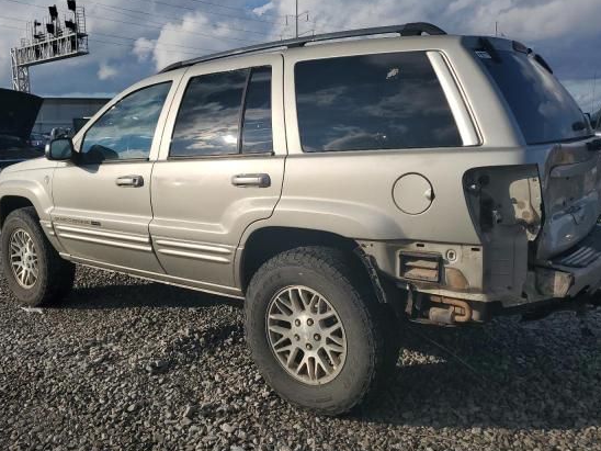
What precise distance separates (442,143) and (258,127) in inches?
42.5

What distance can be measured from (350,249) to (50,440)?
68.2 inches

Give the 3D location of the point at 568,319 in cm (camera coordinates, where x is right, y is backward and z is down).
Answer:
(197, -426, 69)

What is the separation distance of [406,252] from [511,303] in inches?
20.1

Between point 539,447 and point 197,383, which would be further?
point 197,383

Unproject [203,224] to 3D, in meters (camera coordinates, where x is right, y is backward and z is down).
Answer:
(-0.58, -3.38, -0.01)

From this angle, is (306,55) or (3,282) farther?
(3,282)

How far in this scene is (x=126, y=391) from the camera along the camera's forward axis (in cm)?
320

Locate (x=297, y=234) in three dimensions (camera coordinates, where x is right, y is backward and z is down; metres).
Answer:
(-0.02, -3.09, 0.05)

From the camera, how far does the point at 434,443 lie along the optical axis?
2693 millimetres

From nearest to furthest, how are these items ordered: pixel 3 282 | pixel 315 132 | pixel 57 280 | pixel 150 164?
pixel 315 132 → pixel 150 164 → pixel 57 280 → pixel 3 282

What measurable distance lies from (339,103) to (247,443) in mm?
1742

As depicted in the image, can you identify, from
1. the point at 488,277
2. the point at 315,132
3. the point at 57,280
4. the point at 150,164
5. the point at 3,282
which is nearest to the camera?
the point at 488,277

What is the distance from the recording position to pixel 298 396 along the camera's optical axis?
2954 millimetres

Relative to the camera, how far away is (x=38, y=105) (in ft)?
29.6

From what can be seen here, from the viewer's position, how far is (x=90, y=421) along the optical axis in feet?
9.48

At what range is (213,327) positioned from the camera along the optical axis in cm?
403

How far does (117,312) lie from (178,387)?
150 cm

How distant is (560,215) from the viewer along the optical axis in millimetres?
2805

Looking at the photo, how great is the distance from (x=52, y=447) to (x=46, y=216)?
89.0 inches

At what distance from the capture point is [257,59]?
3374 mm

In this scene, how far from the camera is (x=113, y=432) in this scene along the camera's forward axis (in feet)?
9.15

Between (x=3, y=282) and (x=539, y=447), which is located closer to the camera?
(x=539, y=447)
